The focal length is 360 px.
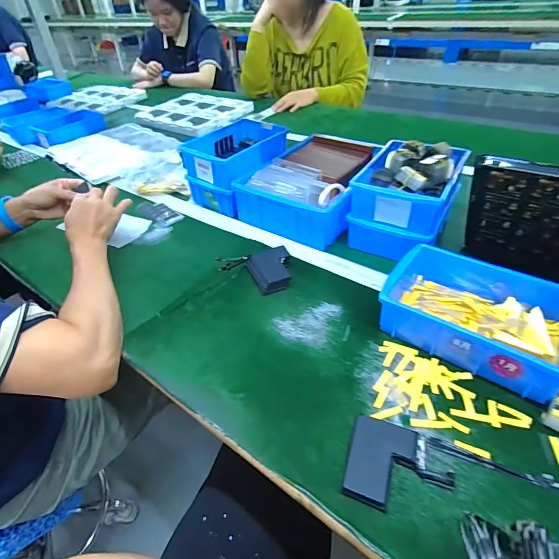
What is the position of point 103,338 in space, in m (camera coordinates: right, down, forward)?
(-0.217, 0.072, 0.425)

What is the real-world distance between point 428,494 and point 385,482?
0.139 feet

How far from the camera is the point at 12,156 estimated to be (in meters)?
1.042

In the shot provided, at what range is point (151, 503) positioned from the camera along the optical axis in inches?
39.47

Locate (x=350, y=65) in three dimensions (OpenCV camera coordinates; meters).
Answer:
(0.258, -0.790, 1.342)

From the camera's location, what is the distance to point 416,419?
38.9 centimetres

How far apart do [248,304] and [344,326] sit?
13.8cm

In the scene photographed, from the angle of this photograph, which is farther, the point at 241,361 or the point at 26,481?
the point at 26,481

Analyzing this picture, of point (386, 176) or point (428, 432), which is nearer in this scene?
point (428, 432)

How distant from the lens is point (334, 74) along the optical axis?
4.465 feet

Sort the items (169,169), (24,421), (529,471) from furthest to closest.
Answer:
1. (169,169)
2. (24,421)
3. (529,471)

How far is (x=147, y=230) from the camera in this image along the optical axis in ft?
2.299

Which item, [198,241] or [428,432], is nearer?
[428,432]

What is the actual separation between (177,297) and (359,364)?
282mm

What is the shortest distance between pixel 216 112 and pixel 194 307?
953 millimetres

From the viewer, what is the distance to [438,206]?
20.27 inches

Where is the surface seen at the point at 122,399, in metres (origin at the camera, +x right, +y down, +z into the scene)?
(-0.293, 0.223, 0.647)

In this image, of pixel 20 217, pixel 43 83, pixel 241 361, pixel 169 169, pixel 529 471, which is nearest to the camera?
pixel 529 471

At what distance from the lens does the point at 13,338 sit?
13.68 inches

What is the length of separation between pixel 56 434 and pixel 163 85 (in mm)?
1554

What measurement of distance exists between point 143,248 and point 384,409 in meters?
0.485

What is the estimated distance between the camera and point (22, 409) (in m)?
0.523

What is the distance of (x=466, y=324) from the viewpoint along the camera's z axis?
1.489 ft
